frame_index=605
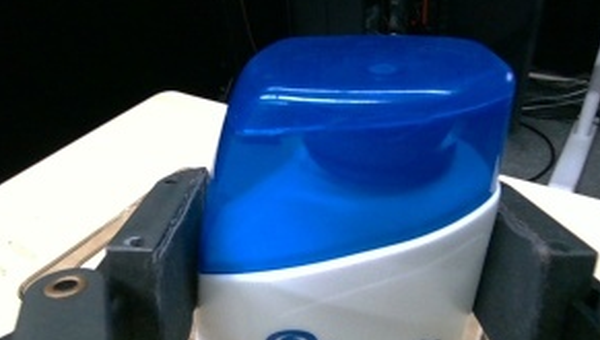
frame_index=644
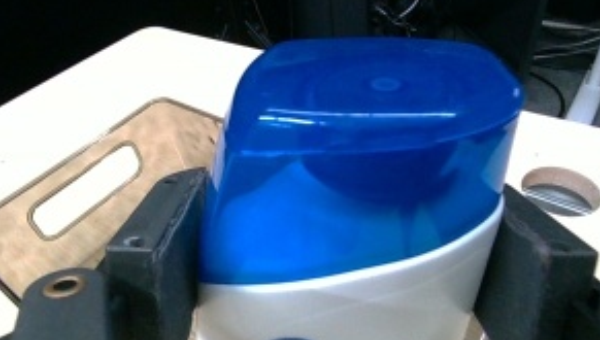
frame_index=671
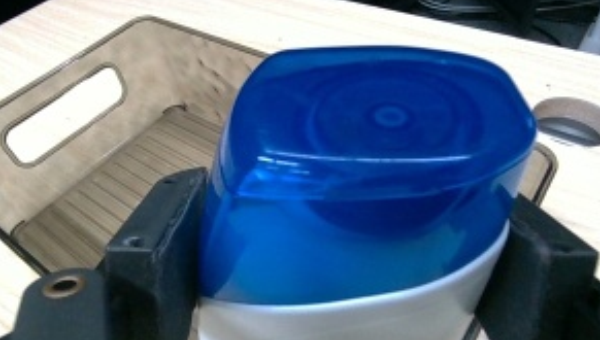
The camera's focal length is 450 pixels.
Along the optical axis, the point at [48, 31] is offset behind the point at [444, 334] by 37 cm.
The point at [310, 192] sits 7 cm from the camera.
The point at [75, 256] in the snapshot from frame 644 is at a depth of 31 cm.
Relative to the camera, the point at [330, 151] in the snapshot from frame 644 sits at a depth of 7 cm.
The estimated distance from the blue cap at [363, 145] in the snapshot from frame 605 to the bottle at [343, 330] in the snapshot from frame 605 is 3 cm.
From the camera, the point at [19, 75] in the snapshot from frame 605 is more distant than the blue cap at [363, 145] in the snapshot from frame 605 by 84 cm.
